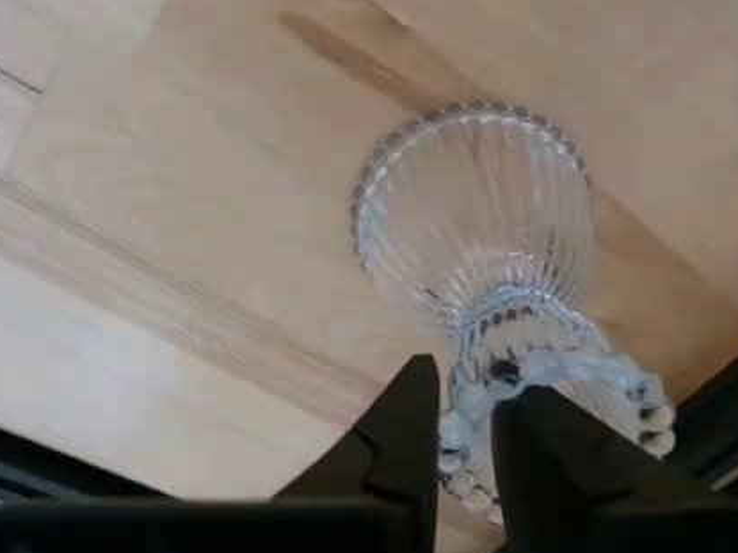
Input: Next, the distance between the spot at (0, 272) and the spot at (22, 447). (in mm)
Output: approx. 72 mm
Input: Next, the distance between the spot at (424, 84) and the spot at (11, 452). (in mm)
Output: approx. 185 mm
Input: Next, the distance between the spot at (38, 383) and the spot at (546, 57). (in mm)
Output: approx. 180 mm
